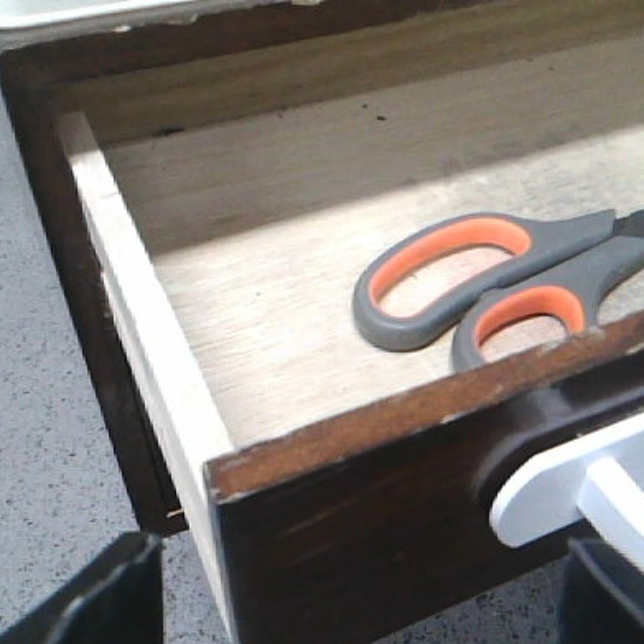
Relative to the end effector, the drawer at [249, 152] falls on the left.
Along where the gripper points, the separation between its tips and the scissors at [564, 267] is 16cm.
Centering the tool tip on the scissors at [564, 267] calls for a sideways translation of 7cm right.
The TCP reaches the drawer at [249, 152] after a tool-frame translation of 4cm left, 4cm up and 24cm forward.
